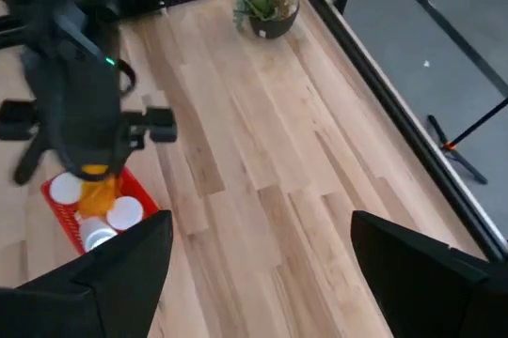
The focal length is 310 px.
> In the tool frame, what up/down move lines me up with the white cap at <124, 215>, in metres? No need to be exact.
down: 0.14
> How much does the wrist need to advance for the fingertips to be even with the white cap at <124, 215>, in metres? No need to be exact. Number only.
0.25
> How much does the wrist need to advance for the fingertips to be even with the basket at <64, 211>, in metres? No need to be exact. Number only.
0.27
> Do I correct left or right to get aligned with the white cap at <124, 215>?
left
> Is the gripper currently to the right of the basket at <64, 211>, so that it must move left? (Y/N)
Y
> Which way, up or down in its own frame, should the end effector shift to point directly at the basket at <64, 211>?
down
